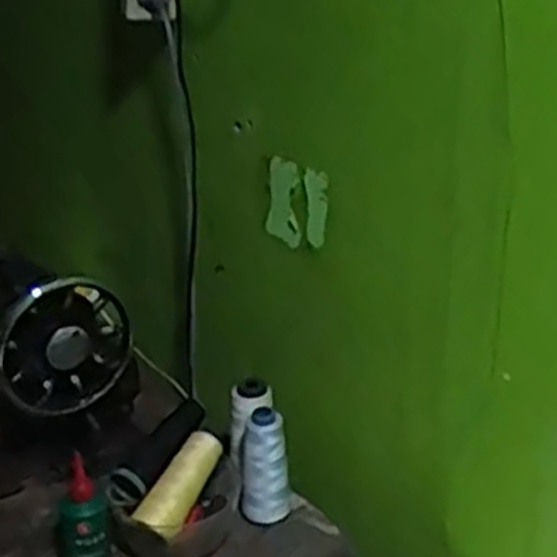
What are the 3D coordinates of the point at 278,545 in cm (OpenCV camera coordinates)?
(0.0, 24.9, 87.0)

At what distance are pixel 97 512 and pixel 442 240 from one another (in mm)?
378

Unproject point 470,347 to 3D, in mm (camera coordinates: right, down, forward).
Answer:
(154, 55, 739)

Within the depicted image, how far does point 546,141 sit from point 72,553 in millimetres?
519

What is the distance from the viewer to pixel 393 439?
0.861 m

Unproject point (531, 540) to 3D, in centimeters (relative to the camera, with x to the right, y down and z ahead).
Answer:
(20.2, 21.0, 74.1)

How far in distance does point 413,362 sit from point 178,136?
32.0 cm

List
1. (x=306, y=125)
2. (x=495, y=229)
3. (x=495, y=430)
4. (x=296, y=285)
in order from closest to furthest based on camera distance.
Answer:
(x=495, y=229) < (x=495, y=430) < (x=306, y=125) < (x=296, y=285)

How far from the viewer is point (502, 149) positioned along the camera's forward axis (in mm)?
649

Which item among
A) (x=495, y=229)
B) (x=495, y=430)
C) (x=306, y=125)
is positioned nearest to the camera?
(x=495, y=229)

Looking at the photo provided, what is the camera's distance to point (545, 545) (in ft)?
2.404

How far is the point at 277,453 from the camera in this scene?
85.5 centimetres

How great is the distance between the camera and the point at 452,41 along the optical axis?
0.653m

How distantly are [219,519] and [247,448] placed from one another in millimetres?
69

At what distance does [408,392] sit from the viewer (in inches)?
31.99

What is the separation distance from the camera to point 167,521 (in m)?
0.826

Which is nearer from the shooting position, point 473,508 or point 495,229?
point 495,229

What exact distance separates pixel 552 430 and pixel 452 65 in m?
0.288

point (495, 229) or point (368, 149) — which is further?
point (368, 149)

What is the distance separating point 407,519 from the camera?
84.4 centimetres

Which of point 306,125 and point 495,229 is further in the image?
point 306,125

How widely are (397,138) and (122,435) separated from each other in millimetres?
438

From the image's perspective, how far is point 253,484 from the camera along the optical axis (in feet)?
2.829
